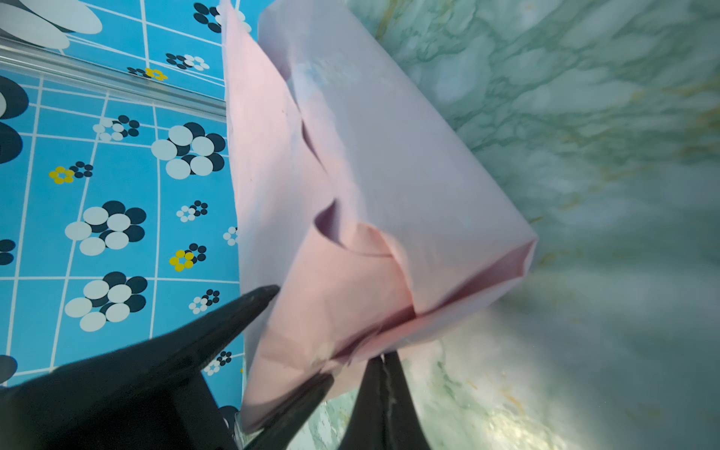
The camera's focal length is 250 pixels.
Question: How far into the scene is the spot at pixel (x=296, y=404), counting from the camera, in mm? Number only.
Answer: 94

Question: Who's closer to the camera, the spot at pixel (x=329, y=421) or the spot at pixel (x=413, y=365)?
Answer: spot at pixel (x=329, y=421)

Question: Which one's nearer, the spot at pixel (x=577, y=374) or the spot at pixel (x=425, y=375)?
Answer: spot at pixel (x=577, y=374)

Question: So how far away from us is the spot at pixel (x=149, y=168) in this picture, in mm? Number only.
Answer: 575

